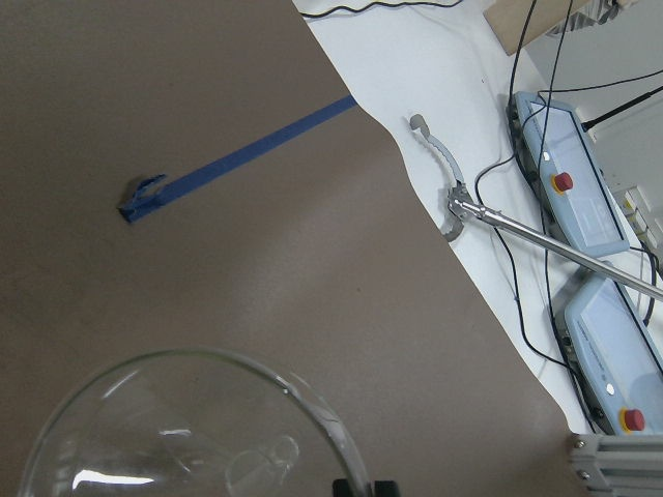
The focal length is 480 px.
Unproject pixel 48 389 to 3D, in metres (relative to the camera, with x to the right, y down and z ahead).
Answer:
(-0.125, 0.061, 0.211)

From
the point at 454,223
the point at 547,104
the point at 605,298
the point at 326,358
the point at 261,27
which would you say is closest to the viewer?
the point at 326,358

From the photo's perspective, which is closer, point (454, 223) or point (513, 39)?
point (454, 223)

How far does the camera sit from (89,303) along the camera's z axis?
23.2 centimetres

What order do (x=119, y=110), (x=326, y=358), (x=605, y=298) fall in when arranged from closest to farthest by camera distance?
(x=119, y=110), (x=326, y=358), (x=605, y=298)

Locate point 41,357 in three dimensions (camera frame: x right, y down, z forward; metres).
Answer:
(-0.129, 0.047, 0.213)

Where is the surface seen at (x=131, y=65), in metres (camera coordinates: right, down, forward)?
(-0.120, -0.111, 0.287)

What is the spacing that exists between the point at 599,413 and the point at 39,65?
73.7cm

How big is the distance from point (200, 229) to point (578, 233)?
0.678 metres

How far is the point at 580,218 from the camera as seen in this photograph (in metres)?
0.795

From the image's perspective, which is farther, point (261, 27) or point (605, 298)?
point (605, 298)

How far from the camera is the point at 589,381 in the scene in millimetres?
659

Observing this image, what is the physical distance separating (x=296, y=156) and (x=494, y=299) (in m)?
0.393

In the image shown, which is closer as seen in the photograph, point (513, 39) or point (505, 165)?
point (505, 165)

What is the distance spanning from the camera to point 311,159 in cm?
35.3

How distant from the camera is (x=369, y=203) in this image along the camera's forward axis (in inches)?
14.81

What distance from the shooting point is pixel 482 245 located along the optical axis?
651 millimetres

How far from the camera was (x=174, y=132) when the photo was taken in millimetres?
291

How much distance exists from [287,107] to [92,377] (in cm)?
22.6

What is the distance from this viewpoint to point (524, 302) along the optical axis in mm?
670

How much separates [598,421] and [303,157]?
0.587 metres

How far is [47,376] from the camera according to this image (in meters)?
0.212

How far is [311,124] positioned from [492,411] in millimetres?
269
